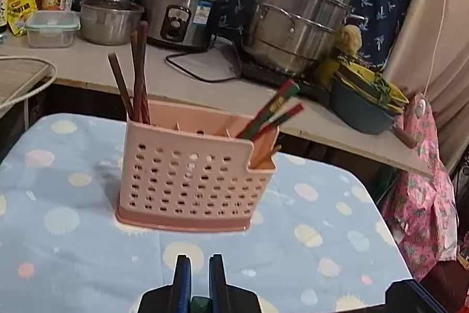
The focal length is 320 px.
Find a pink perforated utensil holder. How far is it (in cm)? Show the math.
Pixel: (188, 175)
Endpoints: (123, 161), (270, 179)
Apparent size = √((270 - 123)² + (179 - 161)²) = 148 px
Physical size ≈ 18.0 cm
Depth = focal length × physical size / apparent size = 320 × 18.0 / 148 = 38.9 cm
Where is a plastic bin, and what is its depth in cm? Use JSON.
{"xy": [48, 27], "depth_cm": 65.4}
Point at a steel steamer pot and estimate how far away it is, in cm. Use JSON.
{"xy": [302, 3], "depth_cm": 69.5}
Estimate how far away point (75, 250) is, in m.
0.345
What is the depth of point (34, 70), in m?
0.536
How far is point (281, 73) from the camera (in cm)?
83.3
